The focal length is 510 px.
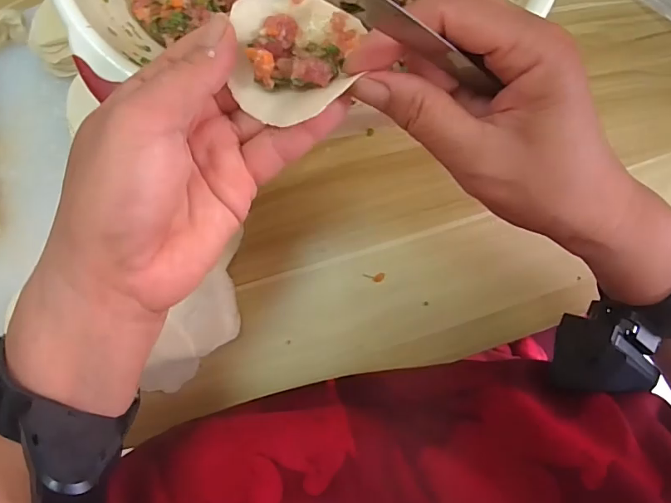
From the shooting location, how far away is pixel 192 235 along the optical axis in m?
0.20

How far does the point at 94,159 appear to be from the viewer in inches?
6.28

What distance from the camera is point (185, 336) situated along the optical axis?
317 millimetres

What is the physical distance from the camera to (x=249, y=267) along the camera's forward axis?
0.34m

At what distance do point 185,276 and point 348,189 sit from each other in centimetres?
17.2

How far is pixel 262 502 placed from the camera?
206mm

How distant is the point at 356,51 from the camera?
0.19 meters

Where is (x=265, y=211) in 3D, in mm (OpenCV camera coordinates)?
(-47, -26, 338)

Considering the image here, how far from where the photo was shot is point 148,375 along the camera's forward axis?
327mm

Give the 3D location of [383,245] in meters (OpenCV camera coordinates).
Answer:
(0.032, -0.004, 0.344)

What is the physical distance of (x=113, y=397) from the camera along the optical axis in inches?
7.74

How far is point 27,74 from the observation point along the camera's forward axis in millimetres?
336

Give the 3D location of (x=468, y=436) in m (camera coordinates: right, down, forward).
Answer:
(0.062, 0.085, 0.219)

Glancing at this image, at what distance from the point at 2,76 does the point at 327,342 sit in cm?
33.4
